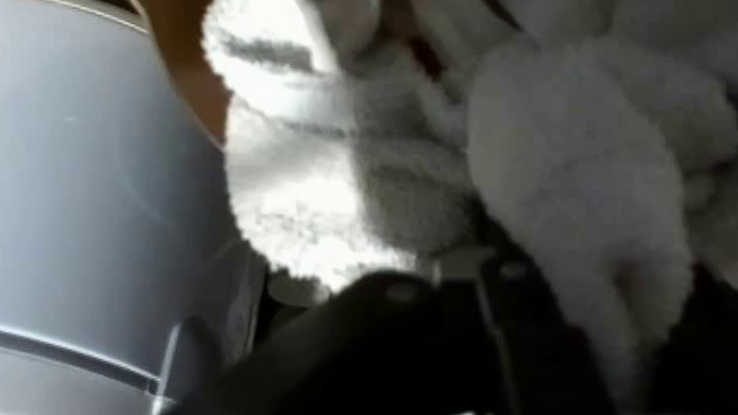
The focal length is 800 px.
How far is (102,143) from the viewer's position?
38.2cm

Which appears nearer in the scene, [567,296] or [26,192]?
[567,296]

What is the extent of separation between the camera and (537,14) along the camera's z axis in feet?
0.470

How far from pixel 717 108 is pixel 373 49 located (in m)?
0.062

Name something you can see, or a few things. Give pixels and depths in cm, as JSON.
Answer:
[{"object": "white rice cooker", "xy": [2, 190], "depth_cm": 34.7}]

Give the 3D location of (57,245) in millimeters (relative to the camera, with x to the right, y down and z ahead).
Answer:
(-132, 15, 348)

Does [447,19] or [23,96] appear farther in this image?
[23,96]

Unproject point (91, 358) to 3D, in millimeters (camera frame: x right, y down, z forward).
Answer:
(-113, 61, 337)

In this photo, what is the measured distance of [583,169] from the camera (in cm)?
12.1

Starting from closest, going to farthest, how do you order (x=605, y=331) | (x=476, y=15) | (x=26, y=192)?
(x=605, y=331) < (x=476, y=15) < (x=26, y=192)

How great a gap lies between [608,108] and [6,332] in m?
0.274

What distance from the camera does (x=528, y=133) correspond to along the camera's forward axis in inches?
4.98

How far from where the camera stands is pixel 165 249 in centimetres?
38.7

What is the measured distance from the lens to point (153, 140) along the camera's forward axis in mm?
402

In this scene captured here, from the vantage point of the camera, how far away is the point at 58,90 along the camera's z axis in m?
0.379

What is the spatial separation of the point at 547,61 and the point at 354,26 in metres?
0.037

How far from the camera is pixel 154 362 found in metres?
0.356
